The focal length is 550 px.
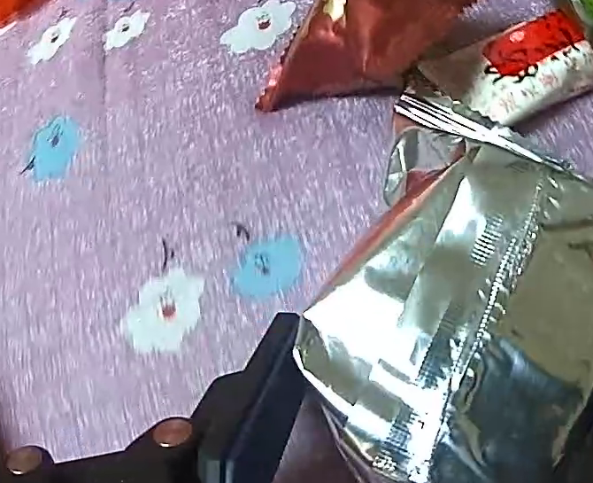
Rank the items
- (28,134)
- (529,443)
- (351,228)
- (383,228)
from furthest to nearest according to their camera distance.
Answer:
(28,134)
(351,228)
(383,228)
(529,443)

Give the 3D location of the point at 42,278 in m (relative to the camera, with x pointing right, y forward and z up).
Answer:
(-0.085, 0.165, -0.014)

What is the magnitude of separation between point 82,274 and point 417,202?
0.348 ft

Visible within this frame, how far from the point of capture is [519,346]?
3.60 inches

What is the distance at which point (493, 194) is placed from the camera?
105 mm

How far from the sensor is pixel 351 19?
129 millimetres

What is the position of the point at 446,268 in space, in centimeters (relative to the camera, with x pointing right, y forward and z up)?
(2.8, 10.1, -0.5)

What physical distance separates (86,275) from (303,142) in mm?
79

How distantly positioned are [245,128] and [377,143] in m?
0.042

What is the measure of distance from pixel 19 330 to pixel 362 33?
139mm

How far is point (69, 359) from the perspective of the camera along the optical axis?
152 millimetres

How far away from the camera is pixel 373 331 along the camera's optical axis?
0.101 meters

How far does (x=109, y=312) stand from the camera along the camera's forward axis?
15.4cm

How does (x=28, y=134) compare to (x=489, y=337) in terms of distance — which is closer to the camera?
(x=489, y=337)

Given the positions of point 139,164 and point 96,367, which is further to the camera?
point 139,164

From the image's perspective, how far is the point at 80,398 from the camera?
5.74 inches

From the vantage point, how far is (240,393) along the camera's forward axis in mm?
97
